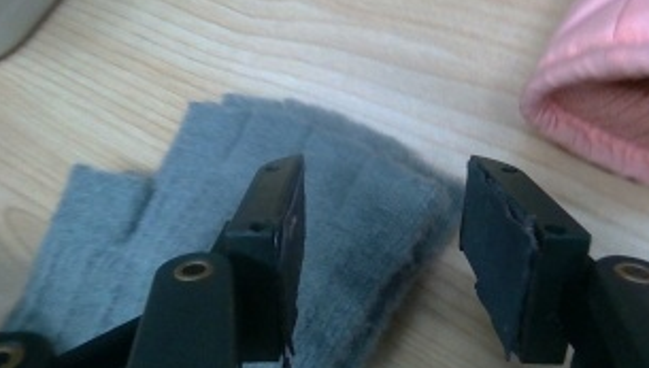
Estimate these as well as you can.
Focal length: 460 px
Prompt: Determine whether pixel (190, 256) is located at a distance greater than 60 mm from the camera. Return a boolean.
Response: true

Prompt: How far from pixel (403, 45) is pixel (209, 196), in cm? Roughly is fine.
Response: They're about 9 cm apart.

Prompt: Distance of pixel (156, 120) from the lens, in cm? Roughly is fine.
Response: 18 cm, roughly.

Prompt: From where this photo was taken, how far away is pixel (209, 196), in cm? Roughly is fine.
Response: Approximately 14 cm.

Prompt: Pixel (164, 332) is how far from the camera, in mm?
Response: About 57 mm from the camera.

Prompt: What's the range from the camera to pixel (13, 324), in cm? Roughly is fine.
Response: 15 cm, roughly.

